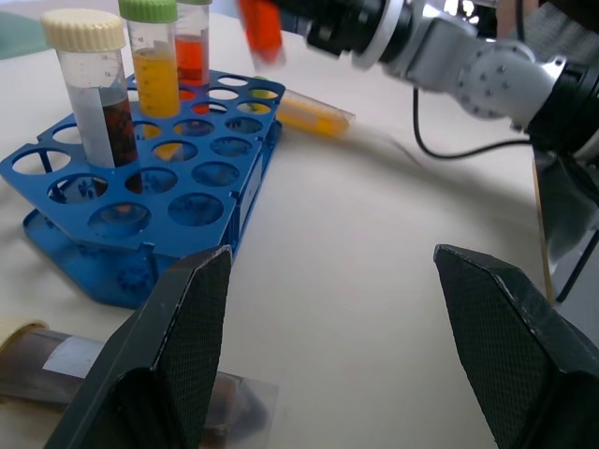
**Question:** what depth is point 210,290 at
Give it in m. Number only.
**Answer:** 0.085

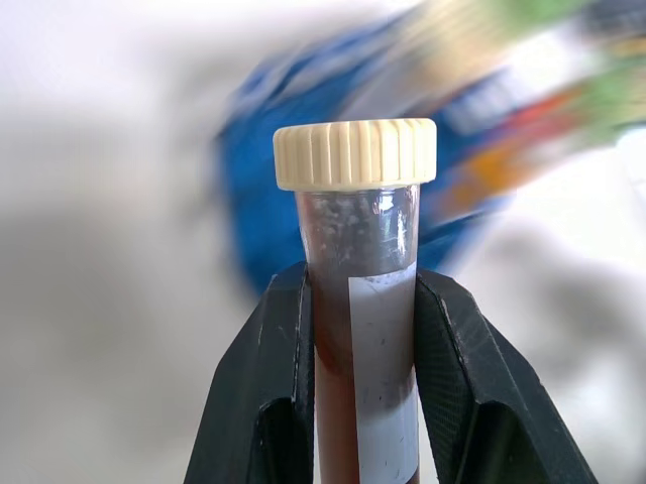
**Question:** what depth is the tube at 355,223 at
Give it in m. Number only.
**Answer:** 0.077

